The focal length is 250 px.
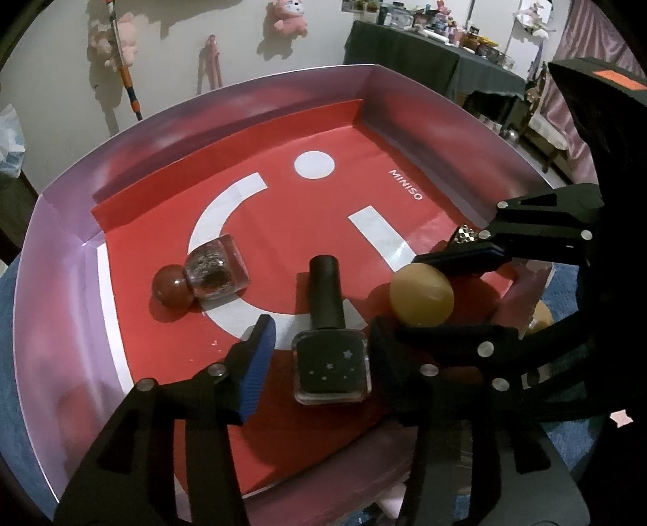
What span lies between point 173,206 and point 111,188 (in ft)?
0.18

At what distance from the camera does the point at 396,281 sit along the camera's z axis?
125mm

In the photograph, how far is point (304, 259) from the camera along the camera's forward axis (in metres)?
0.15

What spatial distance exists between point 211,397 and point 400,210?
162mm

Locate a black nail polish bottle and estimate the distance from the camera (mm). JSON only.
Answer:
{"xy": [332, 364], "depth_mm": 97}

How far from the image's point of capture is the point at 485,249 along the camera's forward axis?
0.11 meters

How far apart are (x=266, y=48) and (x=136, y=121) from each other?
683mm

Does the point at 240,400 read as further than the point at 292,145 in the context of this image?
No

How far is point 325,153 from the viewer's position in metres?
0.20

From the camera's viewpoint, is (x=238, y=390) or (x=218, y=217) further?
(x=218, y=217)

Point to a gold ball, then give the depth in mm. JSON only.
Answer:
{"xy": [421, 295], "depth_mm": 119}

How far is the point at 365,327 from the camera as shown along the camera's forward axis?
0.13m

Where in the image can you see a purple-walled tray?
[61,283]

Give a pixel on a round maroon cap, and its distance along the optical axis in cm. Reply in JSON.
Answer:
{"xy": [172, 287], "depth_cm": 11.1}

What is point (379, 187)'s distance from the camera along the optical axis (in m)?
0.18

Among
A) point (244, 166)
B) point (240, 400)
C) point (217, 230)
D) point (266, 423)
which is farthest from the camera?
point (244, 166)

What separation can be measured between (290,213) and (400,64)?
1.20 metres

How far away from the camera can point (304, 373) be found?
3.75 inches

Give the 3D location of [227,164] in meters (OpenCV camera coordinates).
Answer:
(-0.074, -0.073, 0.177)

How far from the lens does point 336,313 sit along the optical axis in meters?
0.12

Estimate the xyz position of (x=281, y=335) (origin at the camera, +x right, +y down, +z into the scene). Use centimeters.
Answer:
(-2.1, 4.0, 12.4)
